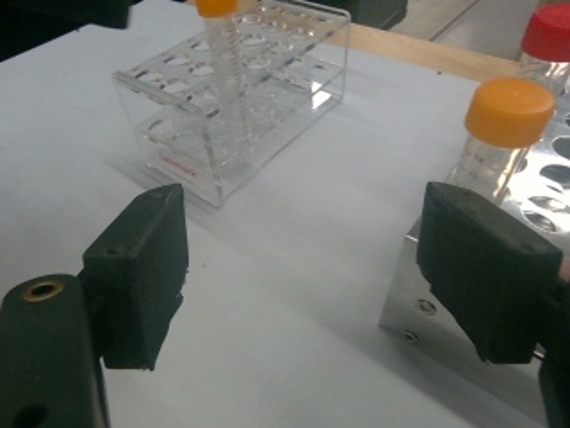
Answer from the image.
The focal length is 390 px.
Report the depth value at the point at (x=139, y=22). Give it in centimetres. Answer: That's 46.9 centimetres.
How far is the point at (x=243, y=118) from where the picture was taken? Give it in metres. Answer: 0.239 metres or so.
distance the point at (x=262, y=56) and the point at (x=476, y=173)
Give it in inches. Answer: ~6.9 inches
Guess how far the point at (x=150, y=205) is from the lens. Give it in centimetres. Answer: It's 8.8 centimetres away.
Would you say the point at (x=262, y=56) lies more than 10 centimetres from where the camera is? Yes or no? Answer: yes
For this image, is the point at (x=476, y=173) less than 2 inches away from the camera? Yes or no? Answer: no
